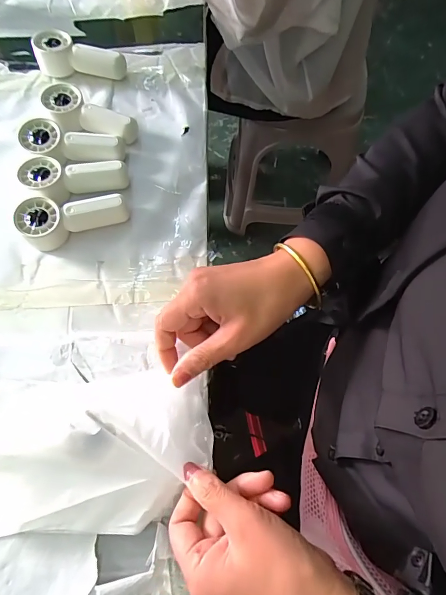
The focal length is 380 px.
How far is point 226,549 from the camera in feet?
0.828

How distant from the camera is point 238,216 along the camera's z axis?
1184mm

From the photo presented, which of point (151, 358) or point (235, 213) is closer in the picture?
point (151, 358)

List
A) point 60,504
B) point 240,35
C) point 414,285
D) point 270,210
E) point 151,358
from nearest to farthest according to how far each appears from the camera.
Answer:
point 414,285 → point 60,504 → point 151,358 → point 240,35 → point 270,210

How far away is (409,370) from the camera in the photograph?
7.93 inches

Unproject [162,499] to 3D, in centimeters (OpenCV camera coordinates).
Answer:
(-4.8, 16.0, 29.9)

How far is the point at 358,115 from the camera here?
839 millimetres

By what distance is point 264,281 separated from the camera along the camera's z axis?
0.293 m

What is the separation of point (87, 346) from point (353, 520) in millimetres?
291

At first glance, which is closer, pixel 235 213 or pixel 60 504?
pixel 60 504

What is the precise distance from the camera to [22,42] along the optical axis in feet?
1.656

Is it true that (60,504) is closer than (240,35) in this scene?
Yes

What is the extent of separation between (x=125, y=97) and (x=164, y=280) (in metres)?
0.257

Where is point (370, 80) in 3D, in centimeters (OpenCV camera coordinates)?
(57.0, -83.7, 147.2)

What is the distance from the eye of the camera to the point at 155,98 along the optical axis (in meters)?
0.479

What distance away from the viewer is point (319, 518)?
36.0 centimetres

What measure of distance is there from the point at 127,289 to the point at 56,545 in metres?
0.227

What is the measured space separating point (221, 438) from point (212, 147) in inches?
40.02

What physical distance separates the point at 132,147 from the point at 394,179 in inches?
11.76

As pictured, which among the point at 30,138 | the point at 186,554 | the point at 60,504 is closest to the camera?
the point at 186,554

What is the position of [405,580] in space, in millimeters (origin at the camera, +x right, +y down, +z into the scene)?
(126, 194, 260)

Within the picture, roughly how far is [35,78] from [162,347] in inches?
16.03

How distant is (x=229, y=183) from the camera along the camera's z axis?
3.761 ft
